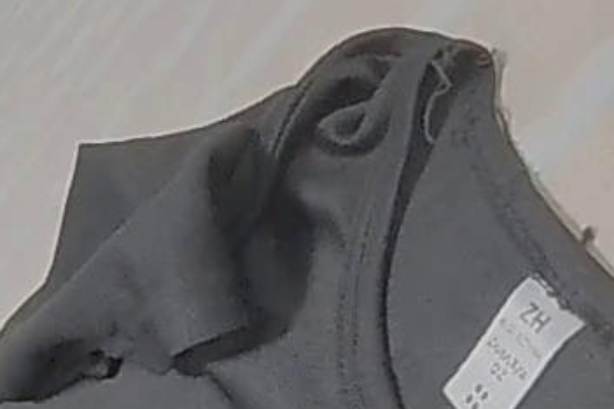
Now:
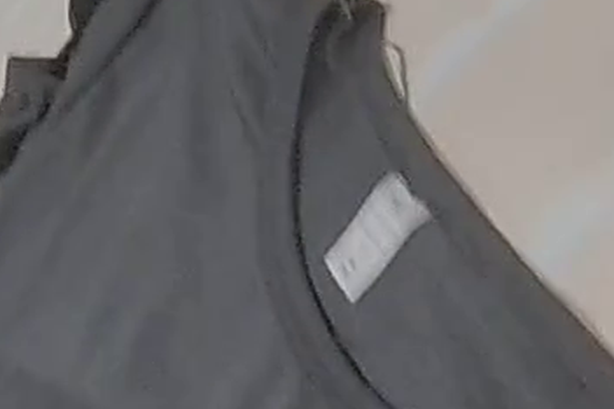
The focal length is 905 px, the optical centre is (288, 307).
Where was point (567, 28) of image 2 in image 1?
out of view
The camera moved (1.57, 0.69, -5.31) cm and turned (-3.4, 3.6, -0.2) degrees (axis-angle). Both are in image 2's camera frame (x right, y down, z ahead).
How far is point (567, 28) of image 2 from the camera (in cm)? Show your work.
In image 1: out of view, so can't triangulate
Estimated depth ≈ 22.1 cm
